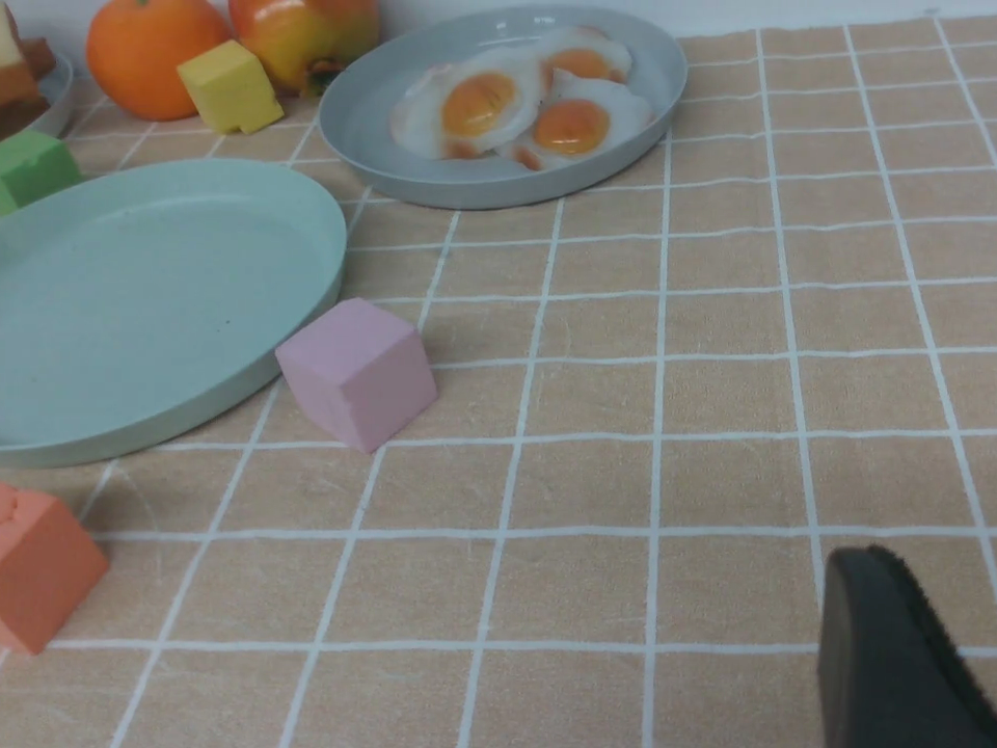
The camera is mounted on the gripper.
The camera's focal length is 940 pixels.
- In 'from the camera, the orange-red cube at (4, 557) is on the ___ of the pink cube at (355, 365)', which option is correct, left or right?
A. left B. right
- A.
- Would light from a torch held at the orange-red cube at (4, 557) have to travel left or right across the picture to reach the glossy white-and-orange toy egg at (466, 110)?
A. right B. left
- A.
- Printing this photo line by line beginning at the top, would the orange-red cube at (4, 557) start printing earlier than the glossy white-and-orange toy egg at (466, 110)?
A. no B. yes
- A.
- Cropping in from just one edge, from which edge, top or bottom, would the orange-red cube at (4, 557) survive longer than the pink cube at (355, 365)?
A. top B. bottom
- A.
